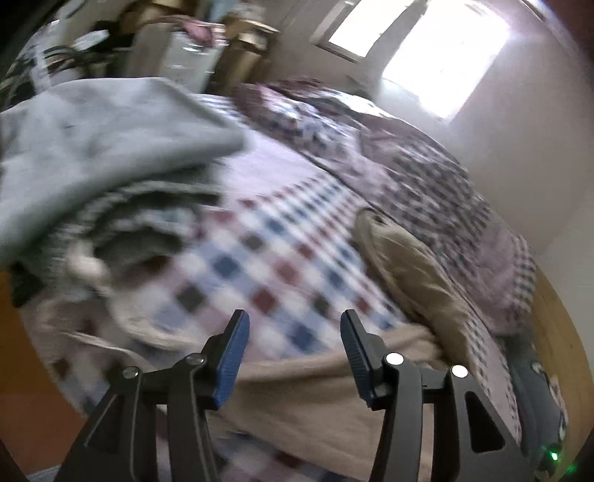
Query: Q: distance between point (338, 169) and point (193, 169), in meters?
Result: 0.507 m
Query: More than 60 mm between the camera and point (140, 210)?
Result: Yes
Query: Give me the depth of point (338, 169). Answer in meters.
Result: 0.610 m
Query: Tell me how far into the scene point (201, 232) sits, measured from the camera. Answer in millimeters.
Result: 220 mm
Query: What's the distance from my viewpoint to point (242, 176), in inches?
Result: 13.4 in
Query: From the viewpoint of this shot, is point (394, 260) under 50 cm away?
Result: Yes
